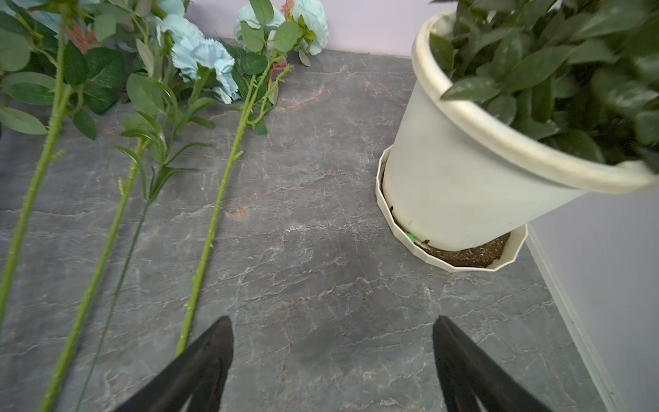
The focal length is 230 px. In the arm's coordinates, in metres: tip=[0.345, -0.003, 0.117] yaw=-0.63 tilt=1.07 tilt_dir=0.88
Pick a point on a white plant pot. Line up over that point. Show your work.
White plant pot: at (460, 185)
Going straight down, the gripper lands at: (316, 350)
Gap right in the image ≈ 0.088 m
Gap up in the image ≈ 0.085 m
Image right, in the arm's axes = (cos(yaw), sin(yaw)) = (cos(-0.63), sin(-0.63)) = (0.808, -0.589)
Image up, in the arm's axes = (-sin(yaw), cos(yaw)) = (0.589, 0.808)
Move = gap right · image right + gap up · image up = 0.088 · (0.808, -0.589) + 0.085 · (0.589, 0.808) = (0.121, 0.017) m
Target = tip + move = (0.345, -0.003) + (0.121, 0.017) = (0.466, 0.014) m
Distance to move = √(0.121² + 0.017²) = 0.122 m
Lined up already (within 0.02 m)? 0.122 ≥ 0.02, so no
